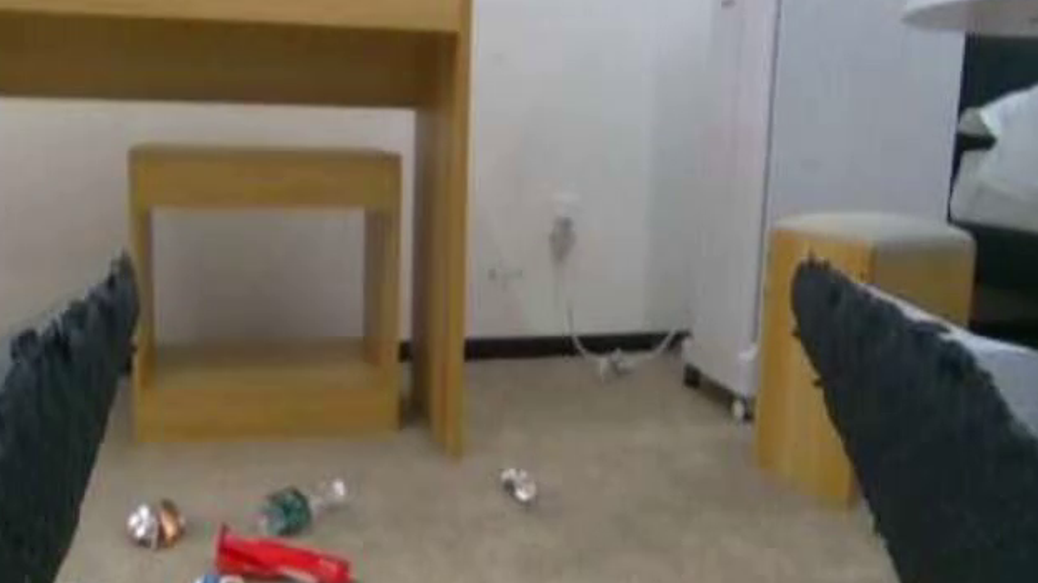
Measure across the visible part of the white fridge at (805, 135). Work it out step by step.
Physical span ≈ 57.4 cm
Opposite edges: (704, 125), (952, 150)
Span in pixels = √((952 − 704)² + (150 − 125)²) = 249 px
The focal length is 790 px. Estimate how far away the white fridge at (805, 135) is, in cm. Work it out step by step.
Distance from the camera = focal length × physical span ÷ span in pixels = 790 × 57.4 ÷ 249 = 182.1 cm
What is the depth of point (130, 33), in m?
1.713
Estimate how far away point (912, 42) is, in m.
1.845
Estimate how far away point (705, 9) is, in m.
2.355
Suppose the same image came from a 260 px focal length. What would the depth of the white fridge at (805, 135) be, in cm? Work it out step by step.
Distance from the camera = focal length × physical span ÷ span in pixels = 260 × 57.4 ÷ 249 = 59.9 cm
